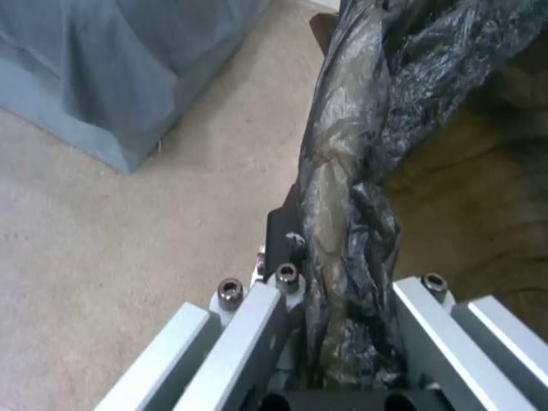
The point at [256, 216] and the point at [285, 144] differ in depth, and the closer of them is the point at [256, 216].
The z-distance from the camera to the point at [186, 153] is 619 millimeters.
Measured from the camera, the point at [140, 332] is 436 millimeters away.
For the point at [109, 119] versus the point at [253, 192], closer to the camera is the point at [109, 119].
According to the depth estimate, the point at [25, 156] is 586 millimeters from the camera.
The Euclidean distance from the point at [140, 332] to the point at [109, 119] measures 258 millimeters.
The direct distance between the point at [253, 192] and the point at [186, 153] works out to 167 millimeters.
